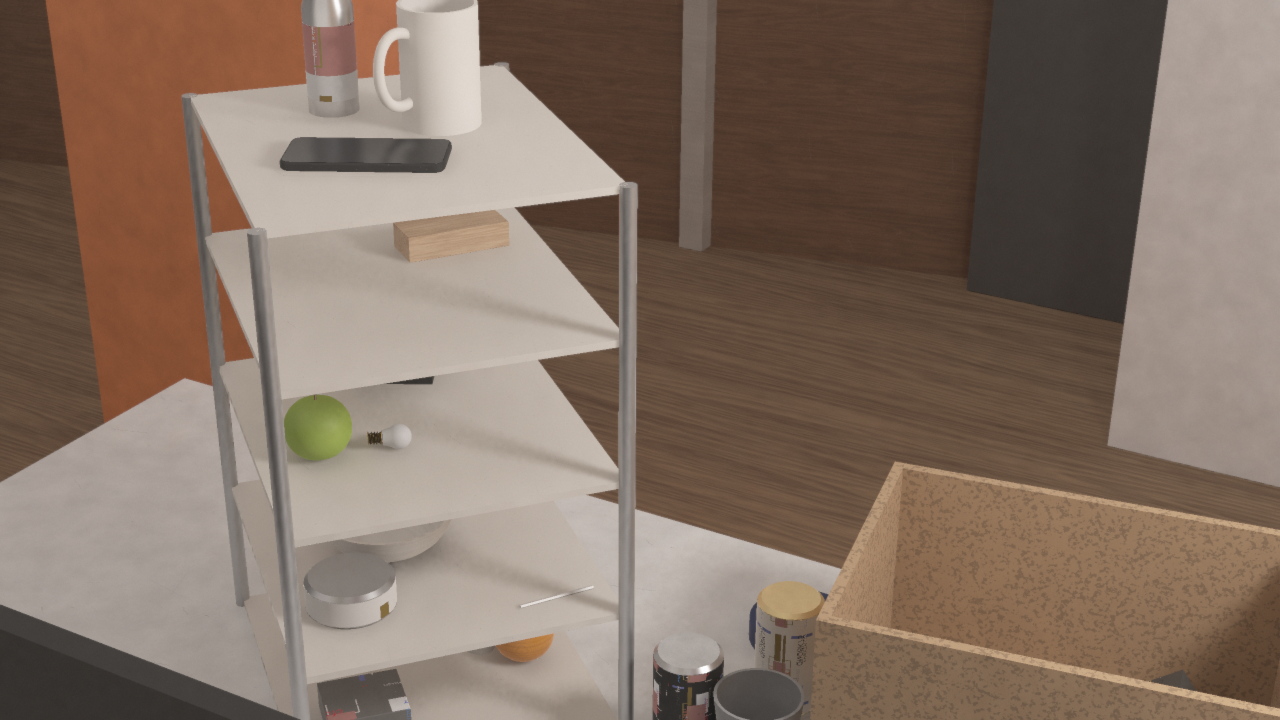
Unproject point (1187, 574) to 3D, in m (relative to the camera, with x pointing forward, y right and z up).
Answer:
(1.737, 0.526, -0.206)

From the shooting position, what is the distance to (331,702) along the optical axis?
1.749 m

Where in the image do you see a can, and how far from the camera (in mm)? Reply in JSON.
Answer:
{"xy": [350, 590], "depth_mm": 1658}

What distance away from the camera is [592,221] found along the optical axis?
5027mm

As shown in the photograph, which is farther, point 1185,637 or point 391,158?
point 1185,637

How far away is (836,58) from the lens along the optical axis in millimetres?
4621

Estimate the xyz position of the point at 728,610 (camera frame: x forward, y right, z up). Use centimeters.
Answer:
(196.1, 9.6, -27.2)

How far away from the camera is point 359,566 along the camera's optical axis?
169.5cm

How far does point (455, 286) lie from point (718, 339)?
2.770 metres

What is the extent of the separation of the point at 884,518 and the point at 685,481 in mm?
2051

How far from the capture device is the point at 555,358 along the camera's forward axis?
4.311 metres

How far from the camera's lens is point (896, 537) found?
5.993 ft

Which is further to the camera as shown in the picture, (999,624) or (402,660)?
(999,624)

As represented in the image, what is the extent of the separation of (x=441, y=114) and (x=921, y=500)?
2.017 ft

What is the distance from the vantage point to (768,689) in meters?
1.691

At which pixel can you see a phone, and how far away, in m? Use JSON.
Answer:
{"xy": [366, 155], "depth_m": 1.543}

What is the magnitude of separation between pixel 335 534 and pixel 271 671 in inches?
14.18

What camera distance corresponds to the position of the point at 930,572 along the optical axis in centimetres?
183.6

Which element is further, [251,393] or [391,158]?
[251,393]
